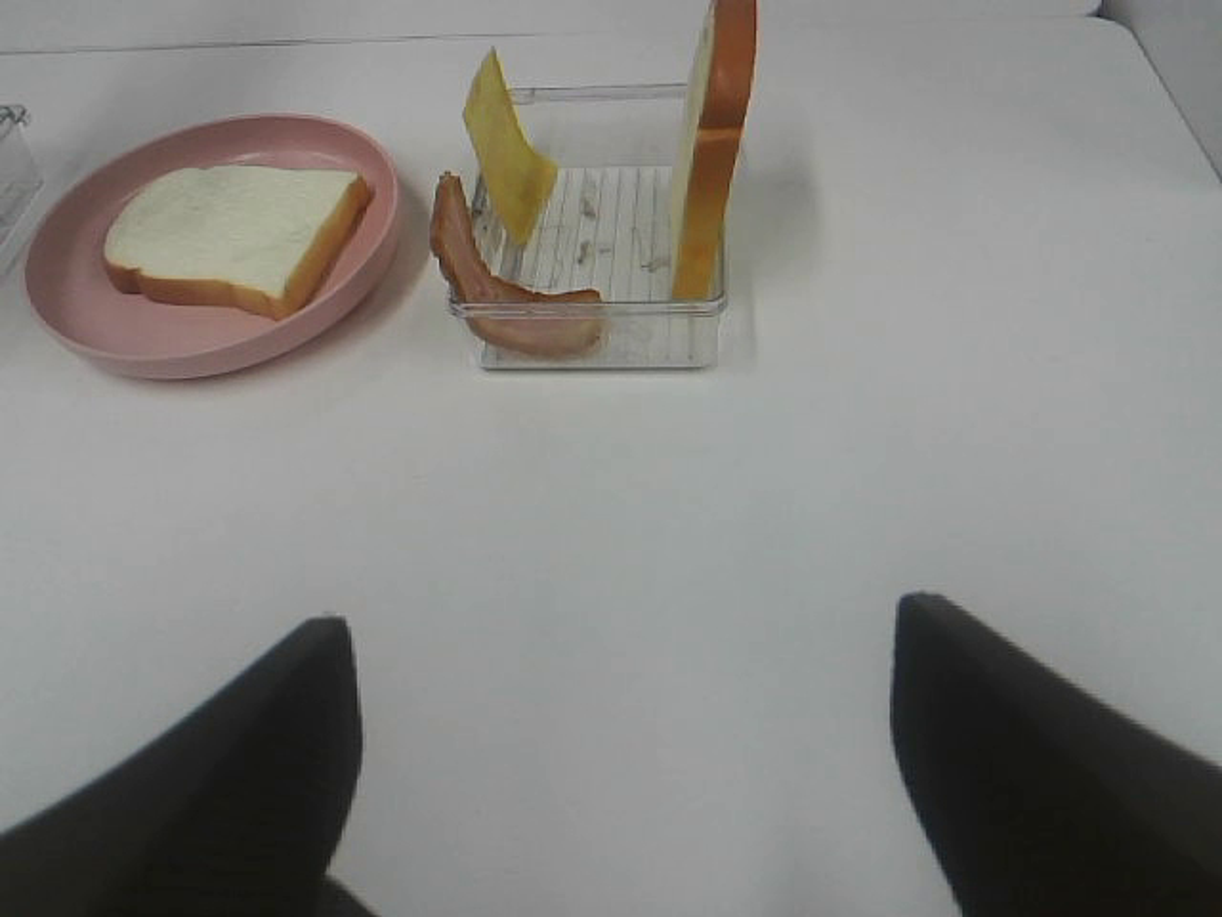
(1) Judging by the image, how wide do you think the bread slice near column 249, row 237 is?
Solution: 12.7 centimetres
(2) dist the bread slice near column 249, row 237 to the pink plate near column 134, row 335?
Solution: 7.7 centimetres
